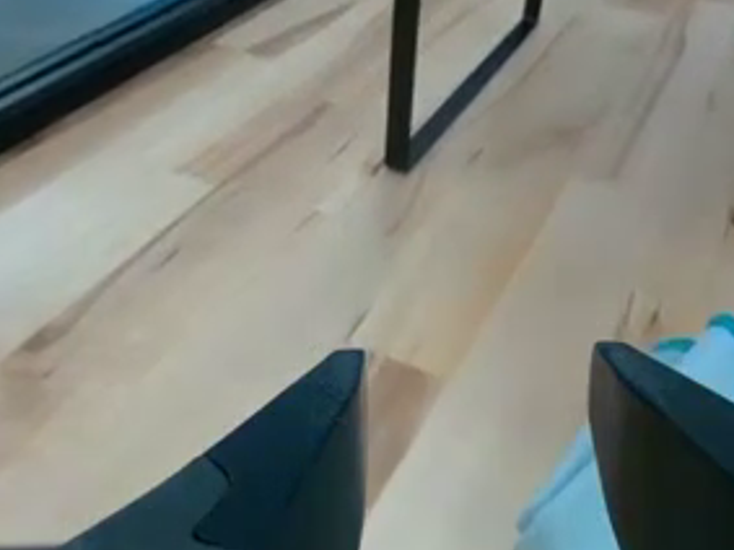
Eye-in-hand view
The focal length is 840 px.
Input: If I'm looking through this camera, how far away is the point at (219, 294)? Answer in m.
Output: 0.31 m
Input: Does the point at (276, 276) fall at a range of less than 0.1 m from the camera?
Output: nope
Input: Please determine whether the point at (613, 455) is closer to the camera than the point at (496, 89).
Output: yep
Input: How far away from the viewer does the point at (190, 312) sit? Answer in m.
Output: 0.30 m
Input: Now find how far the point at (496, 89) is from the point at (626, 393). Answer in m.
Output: 0.37 m
